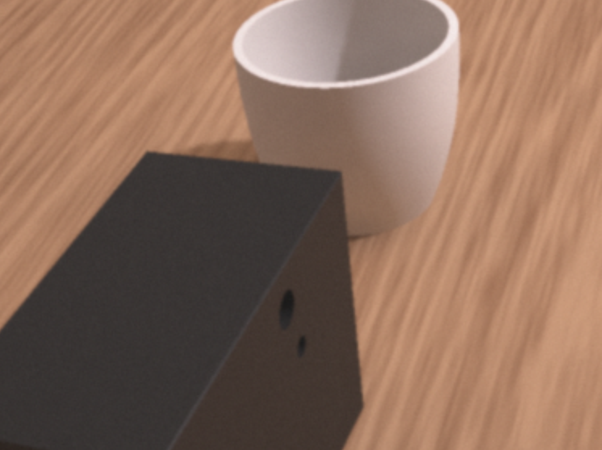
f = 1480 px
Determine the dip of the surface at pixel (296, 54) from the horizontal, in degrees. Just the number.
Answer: 86
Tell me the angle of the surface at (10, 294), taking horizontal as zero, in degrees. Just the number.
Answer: 0
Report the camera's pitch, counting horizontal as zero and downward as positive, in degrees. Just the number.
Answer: 33
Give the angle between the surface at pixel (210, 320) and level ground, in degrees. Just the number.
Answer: 0
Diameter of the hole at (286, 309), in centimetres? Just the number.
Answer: 1.2
